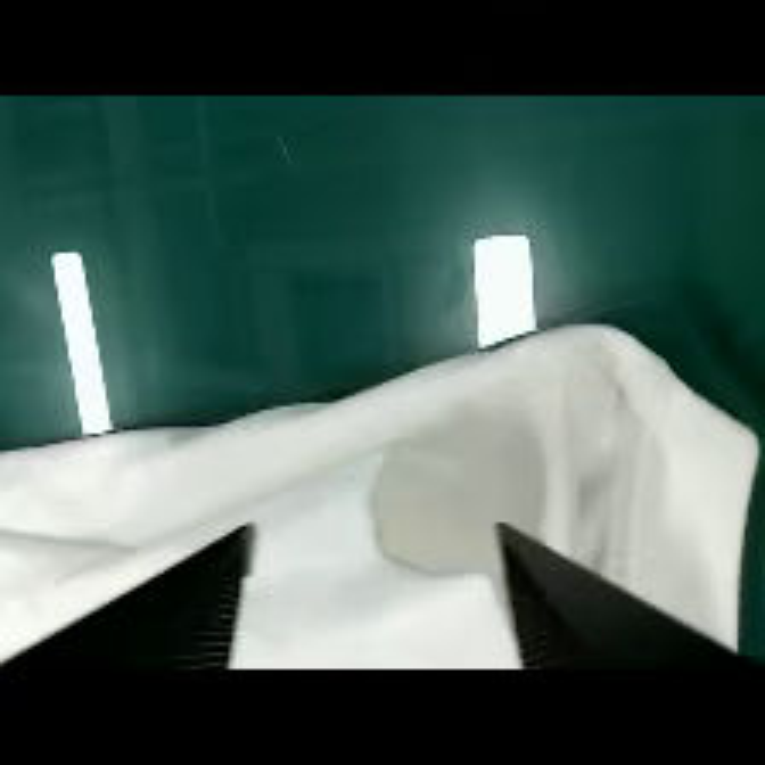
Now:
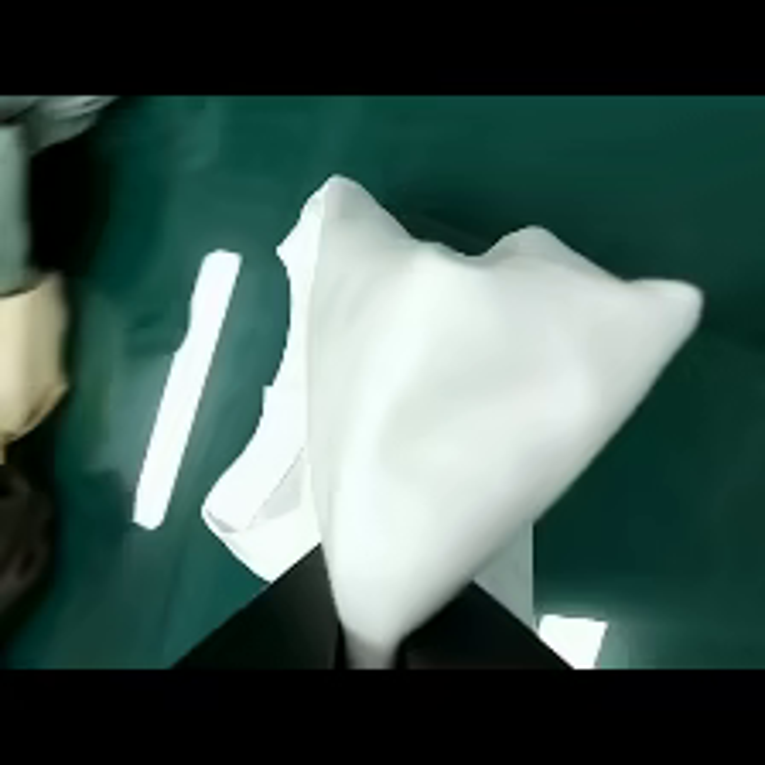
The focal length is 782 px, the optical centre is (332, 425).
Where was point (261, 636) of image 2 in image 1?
on the gripper
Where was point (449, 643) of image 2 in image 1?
on the gripper
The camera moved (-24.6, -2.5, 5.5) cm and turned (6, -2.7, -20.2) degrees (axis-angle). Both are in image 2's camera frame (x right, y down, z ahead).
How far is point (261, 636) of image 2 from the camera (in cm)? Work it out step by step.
In image 1: it moves with the camera, so can't triangulate
Depth by eye ~ 11.3 cm
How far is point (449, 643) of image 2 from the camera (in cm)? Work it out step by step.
In image 1: it moves with the camera, so can't triangulate
Depth by eye ~ 11.7 cm
